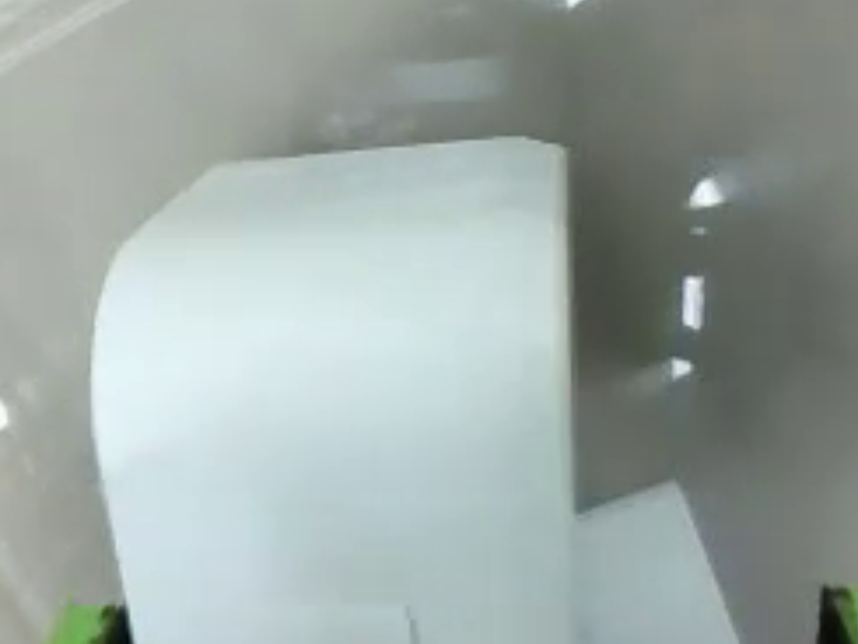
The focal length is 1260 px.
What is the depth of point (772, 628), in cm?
20.2
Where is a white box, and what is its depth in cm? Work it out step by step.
Position in the image: (341, 425)
Edge pixels: (127, 600), (572, 591)
Size in pixels = √((572 - 127)² + (600 - 591)²) = 445 px
Actual size ≈ 4.6 cm
Distance = focal length × actual size / size in pixels = 1260 × 4.6 / 445 = 13.0 cm
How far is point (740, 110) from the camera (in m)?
0.179
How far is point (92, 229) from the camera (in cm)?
19.1
